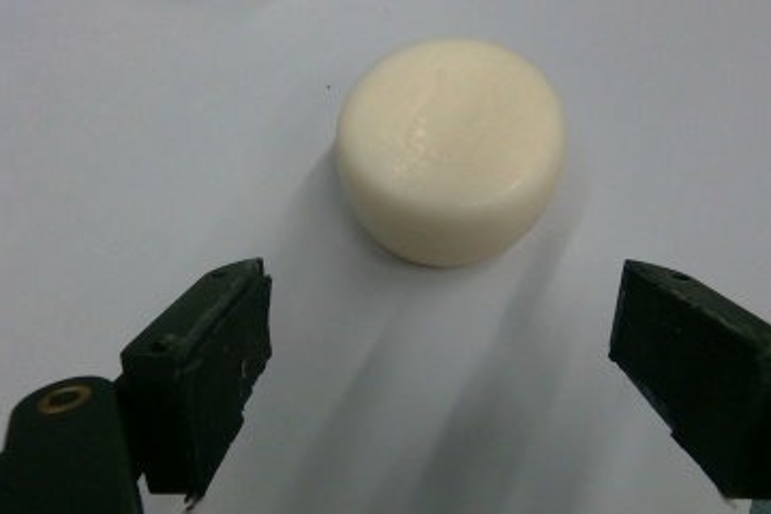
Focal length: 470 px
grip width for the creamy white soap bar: 60 mm
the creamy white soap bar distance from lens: 124 mm
